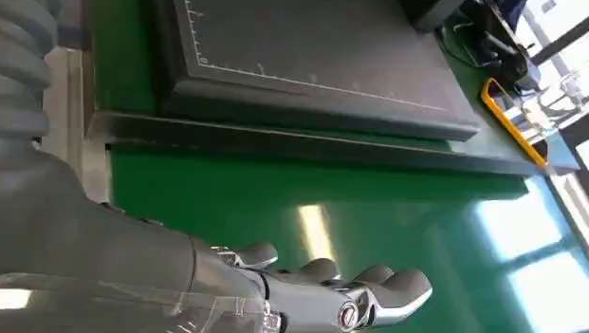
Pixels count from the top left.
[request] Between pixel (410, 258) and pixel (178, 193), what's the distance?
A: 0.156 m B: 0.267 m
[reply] B
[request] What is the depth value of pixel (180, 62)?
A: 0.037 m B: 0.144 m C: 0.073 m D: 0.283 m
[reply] D
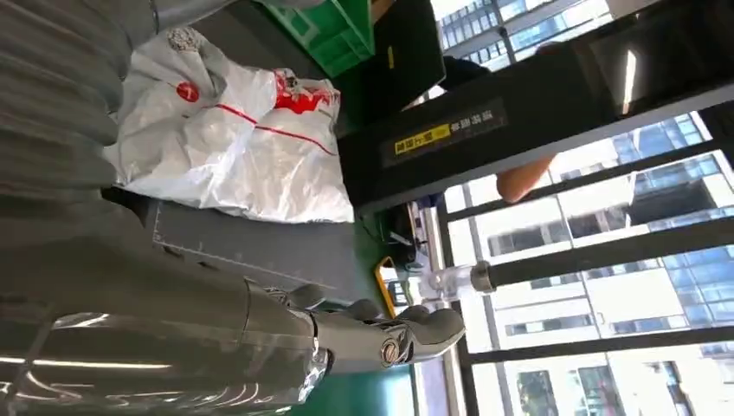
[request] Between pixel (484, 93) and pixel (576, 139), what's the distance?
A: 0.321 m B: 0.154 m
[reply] B
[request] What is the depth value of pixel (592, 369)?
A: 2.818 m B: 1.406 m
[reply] A
